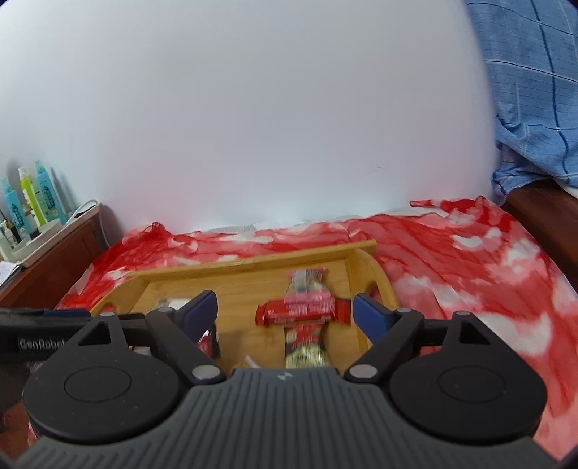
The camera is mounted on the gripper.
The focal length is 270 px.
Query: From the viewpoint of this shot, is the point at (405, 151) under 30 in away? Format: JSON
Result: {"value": true}
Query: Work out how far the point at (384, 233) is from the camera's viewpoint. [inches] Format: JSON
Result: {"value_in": 15.7}
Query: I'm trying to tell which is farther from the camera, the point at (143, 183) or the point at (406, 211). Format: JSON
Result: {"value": "point at (143, 183)"}
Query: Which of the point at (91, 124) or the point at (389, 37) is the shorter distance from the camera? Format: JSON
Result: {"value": "point at (389, 37)"}
